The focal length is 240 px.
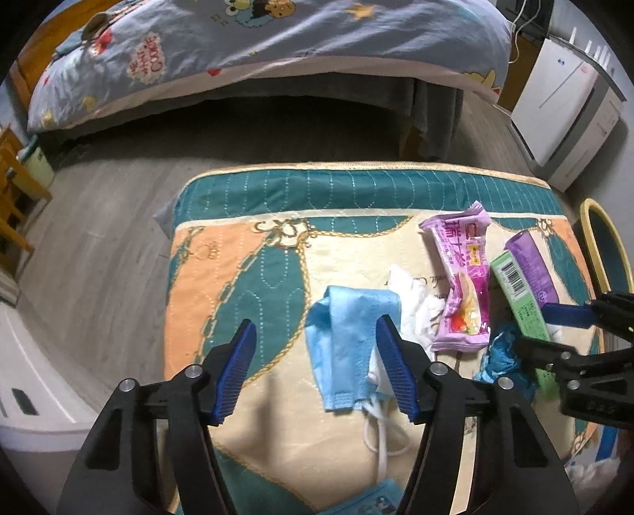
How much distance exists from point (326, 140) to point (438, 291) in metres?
0.547

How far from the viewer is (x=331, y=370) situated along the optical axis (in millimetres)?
138

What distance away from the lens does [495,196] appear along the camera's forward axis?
22.5cm

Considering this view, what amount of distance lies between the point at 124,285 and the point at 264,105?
676mm

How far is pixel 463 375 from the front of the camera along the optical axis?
0.152 meters

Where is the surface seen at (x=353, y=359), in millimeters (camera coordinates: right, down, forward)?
(21, 55, 130)

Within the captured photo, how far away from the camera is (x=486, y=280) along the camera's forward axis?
0.164 meters

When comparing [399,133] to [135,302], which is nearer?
[135,302]

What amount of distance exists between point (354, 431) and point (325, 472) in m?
0.037

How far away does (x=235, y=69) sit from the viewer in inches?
14.42

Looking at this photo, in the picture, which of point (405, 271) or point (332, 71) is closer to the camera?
point (405, 271)

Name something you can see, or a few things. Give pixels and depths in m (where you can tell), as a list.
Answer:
- white appliance [567,115]
- bed [277,48]
- crumpled blue face mask [349,337]: 0.131 m
- quilted mat [246,285]: 0.178 m

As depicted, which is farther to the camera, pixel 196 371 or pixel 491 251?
pixel 491 251

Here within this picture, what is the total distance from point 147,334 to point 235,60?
1.899 feet

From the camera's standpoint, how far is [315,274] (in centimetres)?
18.4

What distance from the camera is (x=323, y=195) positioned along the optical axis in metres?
0.206

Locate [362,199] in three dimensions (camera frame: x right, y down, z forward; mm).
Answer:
(40, -55, 207)

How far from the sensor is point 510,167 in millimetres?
618
